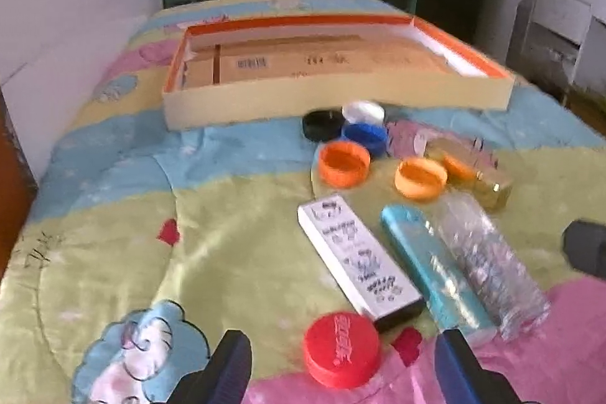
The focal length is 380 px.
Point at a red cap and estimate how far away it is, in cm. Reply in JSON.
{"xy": [341, 358], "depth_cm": 13.4}
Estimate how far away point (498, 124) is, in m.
0.301
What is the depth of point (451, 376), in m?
0.101
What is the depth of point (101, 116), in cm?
28.0
